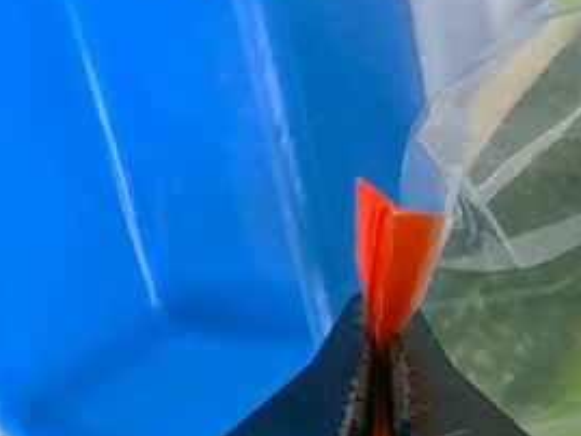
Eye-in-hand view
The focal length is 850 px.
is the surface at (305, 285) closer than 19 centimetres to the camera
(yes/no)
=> no
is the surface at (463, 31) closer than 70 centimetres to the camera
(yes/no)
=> yes
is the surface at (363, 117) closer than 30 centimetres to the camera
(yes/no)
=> no
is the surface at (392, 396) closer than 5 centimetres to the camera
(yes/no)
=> no
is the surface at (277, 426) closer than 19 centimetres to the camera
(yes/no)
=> yes
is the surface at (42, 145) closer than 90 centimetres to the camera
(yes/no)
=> yes
